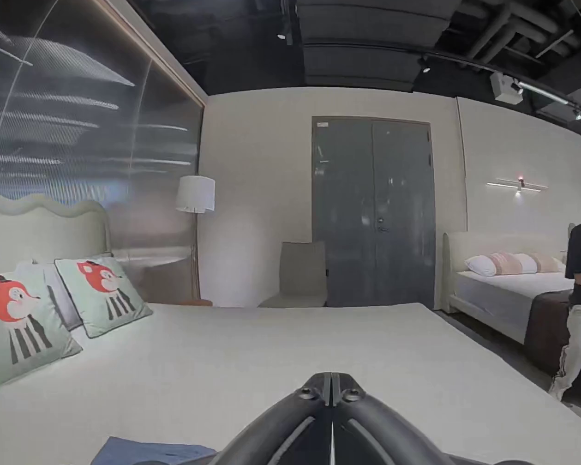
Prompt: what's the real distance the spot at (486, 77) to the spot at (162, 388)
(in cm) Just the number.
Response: 463.4

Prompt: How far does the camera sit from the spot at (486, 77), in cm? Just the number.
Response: 268.0

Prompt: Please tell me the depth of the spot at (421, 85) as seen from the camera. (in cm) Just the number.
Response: 281.1

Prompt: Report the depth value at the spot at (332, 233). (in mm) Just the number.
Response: 2879

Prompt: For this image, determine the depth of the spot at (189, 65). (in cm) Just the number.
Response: 323.8

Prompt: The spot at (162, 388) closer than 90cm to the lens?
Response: Yes

